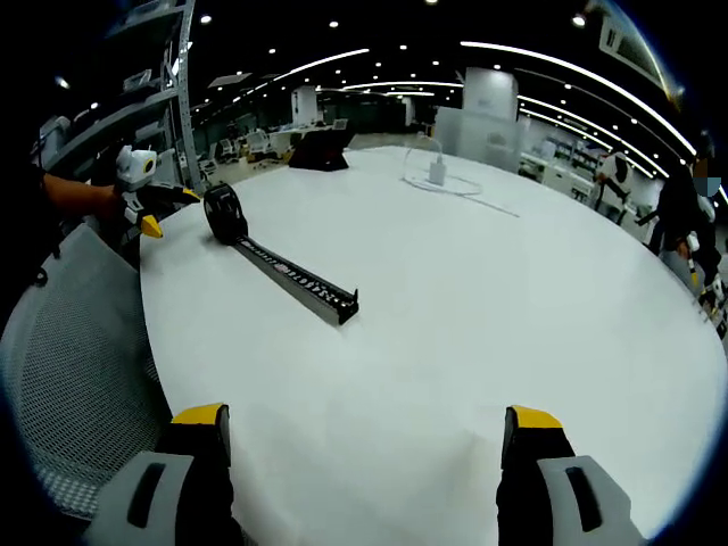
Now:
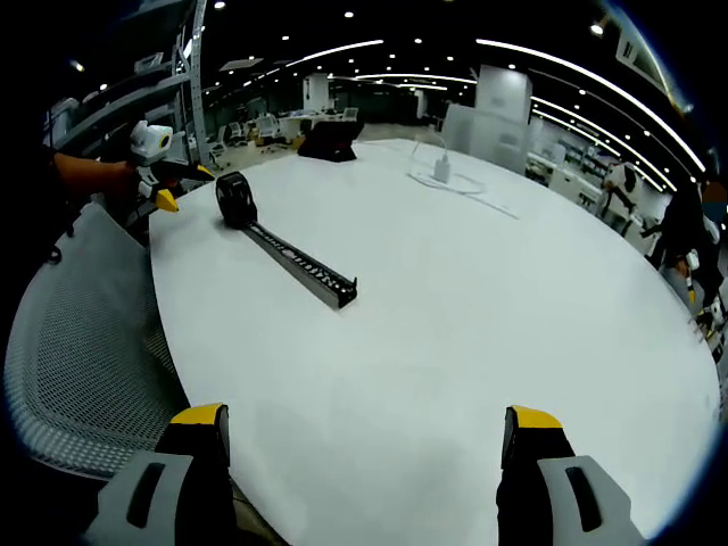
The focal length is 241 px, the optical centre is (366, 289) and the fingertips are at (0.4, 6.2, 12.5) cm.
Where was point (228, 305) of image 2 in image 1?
[218, 324]
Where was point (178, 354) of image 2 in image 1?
[166, 375]
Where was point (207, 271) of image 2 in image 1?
[196, 289]
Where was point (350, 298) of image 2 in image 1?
[351, 313]
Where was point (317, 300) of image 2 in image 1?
[316, 317]
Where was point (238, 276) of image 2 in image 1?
[228, 294]
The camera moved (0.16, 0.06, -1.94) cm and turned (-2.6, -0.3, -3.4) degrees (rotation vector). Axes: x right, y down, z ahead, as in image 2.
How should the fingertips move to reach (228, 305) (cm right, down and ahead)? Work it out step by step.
Same point in image 1: (218, 324)
Lens distortion: too large to triangulate
Depth ~ 22.0 cm
Right of the camera ~ -14.4 cm
Down from the camera ~ 1.7 cm
Offset = (right, down, depth) - fingertips = (-14.4, 1.7, 22.0) - (0.4, 6.2, 12.5) = (-14.8, -4.5, 9.5) cm
Between the fingers? no
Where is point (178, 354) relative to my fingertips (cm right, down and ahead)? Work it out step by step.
Same point in image 1: (166, 375)
Lens distortion: too large to triangulate
Depth ~ 17.1 cm
Right of the camera ~ -17.9 cm
Down from the camera ~ 6.2 cm
Offset = (right, down, depth) - fingertips = (-17.9, 6.2, 17.1) - (0.4, 6.2, 12.5) = (-18.3, 0.0, 4.6) cm
Between the fingers? no
